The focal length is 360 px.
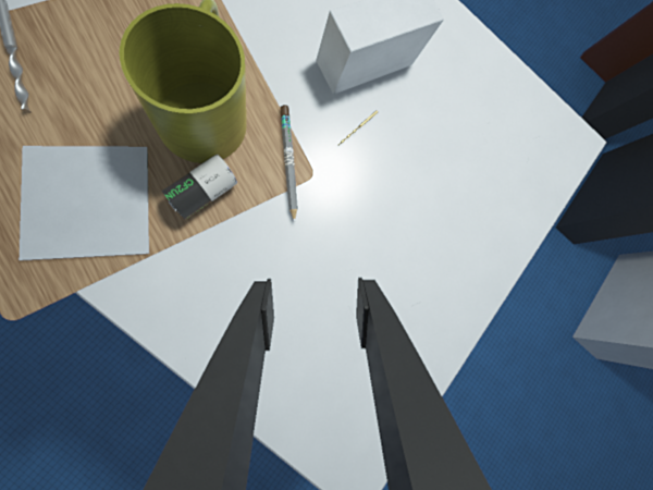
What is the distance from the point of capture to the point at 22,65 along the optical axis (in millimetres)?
343

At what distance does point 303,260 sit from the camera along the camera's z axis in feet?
1.224

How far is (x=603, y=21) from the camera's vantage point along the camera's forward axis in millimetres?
1519

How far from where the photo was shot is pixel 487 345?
120.9 centimetres

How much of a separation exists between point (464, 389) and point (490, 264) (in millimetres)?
914

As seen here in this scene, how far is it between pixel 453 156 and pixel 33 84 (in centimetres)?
43.8

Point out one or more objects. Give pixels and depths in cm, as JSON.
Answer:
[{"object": "mug", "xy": [188, 76], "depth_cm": 35.8}, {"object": "box", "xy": [377, 36], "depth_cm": 34.0}, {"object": "battery", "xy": [199, 186], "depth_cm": 32.9}, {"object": "pencil", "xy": [288, 160], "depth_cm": 37.4}, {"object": "tile", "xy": [84, 201], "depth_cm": 33.5}]

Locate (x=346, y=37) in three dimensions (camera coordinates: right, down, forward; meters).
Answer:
(0.019, -0.192, 0.333)

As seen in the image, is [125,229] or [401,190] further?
[401,190]

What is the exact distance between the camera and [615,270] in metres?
1.329

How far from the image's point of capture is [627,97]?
1.218 metres

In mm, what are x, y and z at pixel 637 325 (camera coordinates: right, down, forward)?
(956, 246, 1108)

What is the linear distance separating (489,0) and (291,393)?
1.671 m

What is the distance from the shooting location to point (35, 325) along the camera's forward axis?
0.955 metres

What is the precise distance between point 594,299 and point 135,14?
5.140 ft

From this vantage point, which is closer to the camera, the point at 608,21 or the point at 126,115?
the point at 126,115

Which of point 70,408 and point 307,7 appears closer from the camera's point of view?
point 307,7

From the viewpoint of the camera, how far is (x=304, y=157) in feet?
1.271
